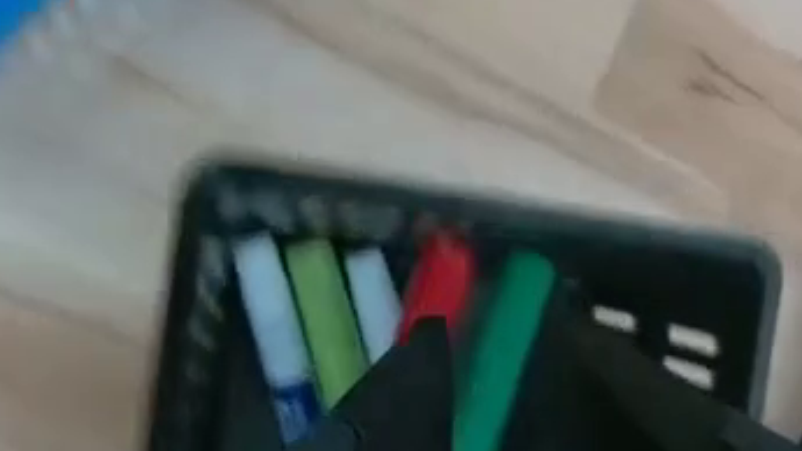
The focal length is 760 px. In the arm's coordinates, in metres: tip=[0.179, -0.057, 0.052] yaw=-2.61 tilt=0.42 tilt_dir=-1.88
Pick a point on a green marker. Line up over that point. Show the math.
Green marker: pixel (496, 368)
Where the gripper would land: (425, 293)
Error right in the image ≈ 0.016 m
Error up in the image ≈ -0.016 m
Image right, in the arm's axes = (cos(yaw), sin(yaw)) = (cos(-2.61), sin(-2.61)) = (-0.862, -0.507)
Image up, in the arm's axes = (-sin(yaw), cos(yaw)) = (0.507, -0.862)
Move = error right × image right + error up × image up = 0.016 × (-0.862, -0.507) + (-0.016) × (0.507, -0.862) = (-0.022, 0.006) m
Goal = tip + move = (0.179, -0.057) + (-0.022, 0.006) = (0.157, -0.051) m
Distance to move = √((-0.022)² + 0.006²) = 0.023 m
Lined up to begin with (within 0.02 m)? 0.023 ≥ 0.02, so no
